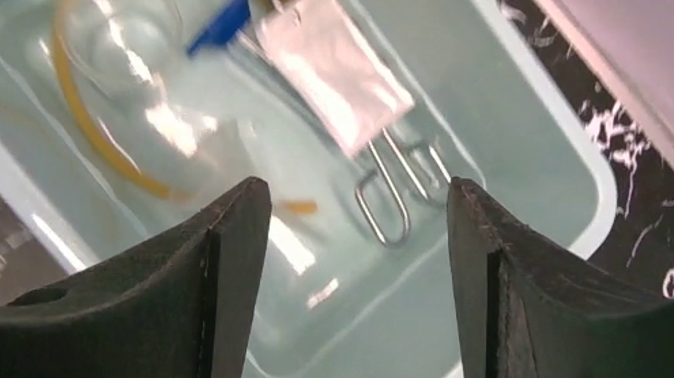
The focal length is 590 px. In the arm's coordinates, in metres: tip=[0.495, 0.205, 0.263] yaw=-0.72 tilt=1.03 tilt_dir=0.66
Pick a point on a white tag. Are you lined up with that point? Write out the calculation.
White tag: at (315, 45)
Where the gripper would land if lowered straight down: (253, 195)
Offset right in the picture ≈ 0.032 m
Offset up in the picture ≈ 0.091 m
Picture right, in the arm's axes = (cos(yaw), sin(yaw)) = (cos(-0.72), sin(-0.72)) = (0.752, -0.659)
Picture up, in the arm's axes = (-sin(yaw), cos(yaw)) = (0.659, 0.752)
Move = offset right × picture right + offset up × picture up = 0.032 × (0.752, -0.659) + 0.091 × (0.659, 0.752) = (0.084, 0.047) m
Goal = tip + move = (0.495, 0.205) + (0.084, 0.047) = (0.579, 0.252) m
Length of the move = √(0.084² + 0.047²) = 0.096 m
Lined up (within 0.02 m)? 0.096 ≥ 0.02, so no
